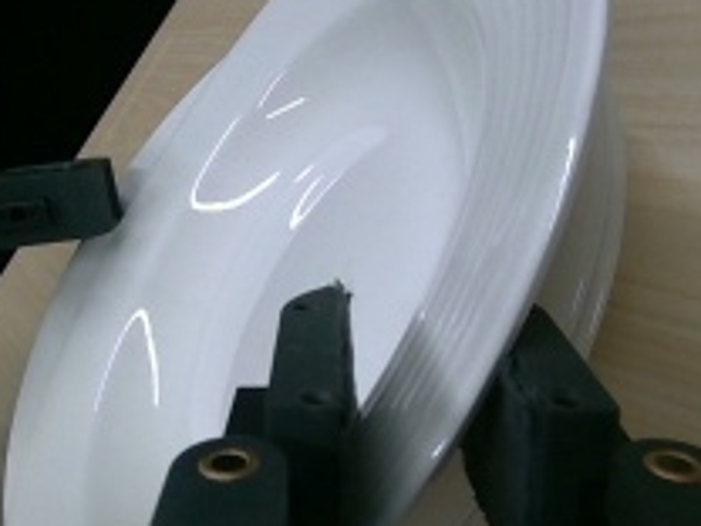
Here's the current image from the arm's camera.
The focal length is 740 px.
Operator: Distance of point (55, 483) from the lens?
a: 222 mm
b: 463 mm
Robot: a
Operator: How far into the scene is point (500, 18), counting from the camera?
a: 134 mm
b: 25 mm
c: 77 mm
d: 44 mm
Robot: a
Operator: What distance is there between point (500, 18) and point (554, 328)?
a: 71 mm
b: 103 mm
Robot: a
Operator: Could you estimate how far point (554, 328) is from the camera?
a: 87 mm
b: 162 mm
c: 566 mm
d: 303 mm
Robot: a
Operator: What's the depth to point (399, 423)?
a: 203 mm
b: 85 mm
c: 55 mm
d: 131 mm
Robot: b
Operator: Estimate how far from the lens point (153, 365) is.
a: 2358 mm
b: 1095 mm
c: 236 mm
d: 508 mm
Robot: c
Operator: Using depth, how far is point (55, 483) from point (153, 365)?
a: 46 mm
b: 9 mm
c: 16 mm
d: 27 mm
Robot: a
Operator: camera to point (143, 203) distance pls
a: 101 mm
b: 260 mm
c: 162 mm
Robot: b
